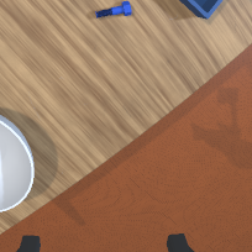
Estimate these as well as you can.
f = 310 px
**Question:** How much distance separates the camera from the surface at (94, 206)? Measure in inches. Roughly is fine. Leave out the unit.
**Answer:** 53

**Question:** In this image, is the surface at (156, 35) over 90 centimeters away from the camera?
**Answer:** no

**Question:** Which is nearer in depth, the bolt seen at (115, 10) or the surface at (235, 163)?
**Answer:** bolt seen at (115, 10)

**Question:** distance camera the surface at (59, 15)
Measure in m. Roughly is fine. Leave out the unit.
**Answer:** 0.35

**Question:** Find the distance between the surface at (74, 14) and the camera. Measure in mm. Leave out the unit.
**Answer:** 351

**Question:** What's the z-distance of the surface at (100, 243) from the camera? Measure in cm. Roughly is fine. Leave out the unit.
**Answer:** 144

